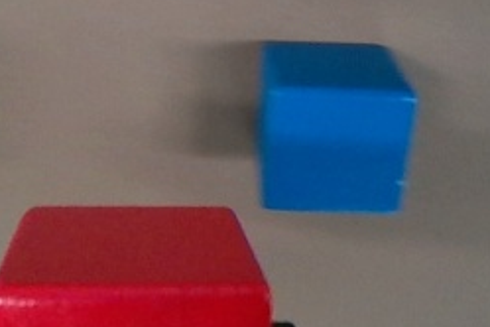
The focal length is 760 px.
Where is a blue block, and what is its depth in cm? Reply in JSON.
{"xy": [337, 101], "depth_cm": 25.5}
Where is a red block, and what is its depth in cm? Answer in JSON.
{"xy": [128, 314], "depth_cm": 12.9}
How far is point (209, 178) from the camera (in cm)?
31.8
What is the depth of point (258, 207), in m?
0.323
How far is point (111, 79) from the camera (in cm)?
30.2
